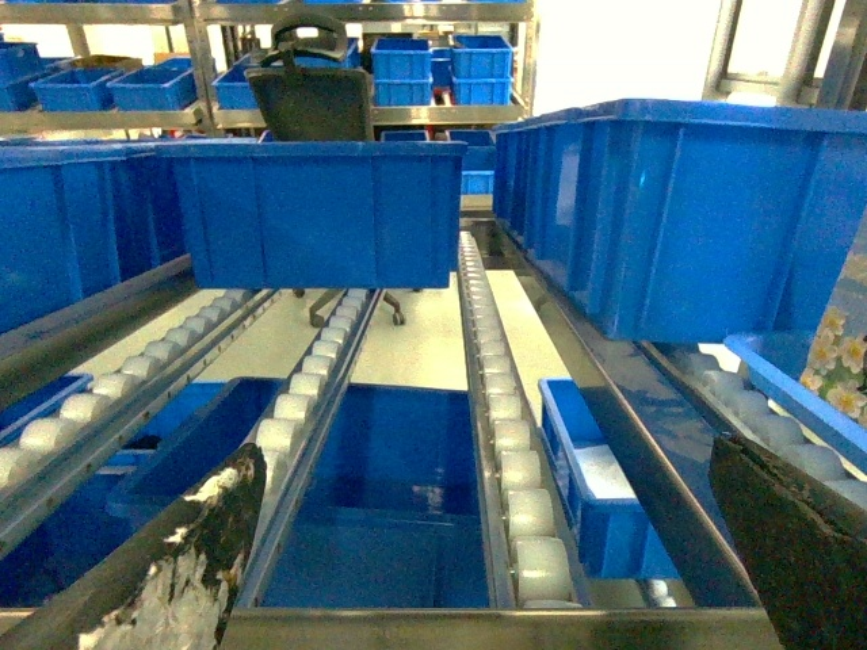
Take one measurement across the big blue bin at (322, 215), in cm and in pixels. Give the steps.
Real span ≈ 31.2 cm
Opposite edges: (184, 215), (458, 215)
Span in pixels = 458 - 184 = 274 px
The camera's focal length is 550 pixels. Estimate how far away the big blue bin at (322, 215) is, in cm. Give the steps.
Distance = focal length * real span / span in pixels = 550 * 31.2 / 274 = 62.6 cm
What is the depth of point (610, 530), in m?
0.821
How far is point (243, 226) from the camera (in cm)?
62.5
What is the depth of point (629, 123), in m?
0.366
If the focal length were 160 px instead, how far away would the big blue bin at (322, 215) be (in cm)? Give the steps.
Distance = focal length * real span / span in pixels = 160 * 31.2 / 274 = 18.2 cm
